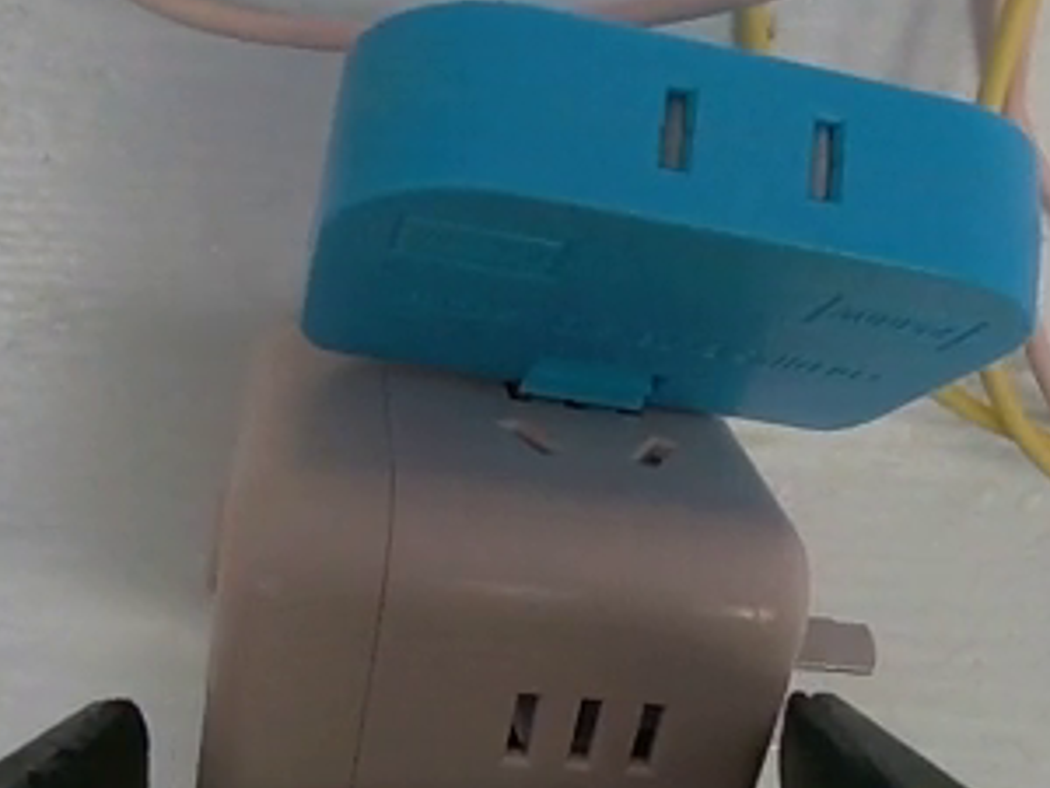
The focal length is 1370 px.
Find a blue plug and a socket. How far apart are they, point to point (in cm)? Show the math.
Blue plug: pixel (582, 211), depth ≈ 10.2 cm
Socket: pixel (512, 618), depth ≈ 11.5 cm
Difference in the image plane ≈ 3.2 cm
Depth difference = 11.5 − 10.2 = 1.3 cm
Total distance = √(difference in the image plane² + depth difference²) = √(3.2² + 1.3²) = 3.5 cm
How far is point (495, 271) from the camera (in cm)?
11.1
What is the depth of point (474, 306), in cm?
11.8
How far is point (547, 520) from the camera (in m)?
0.116
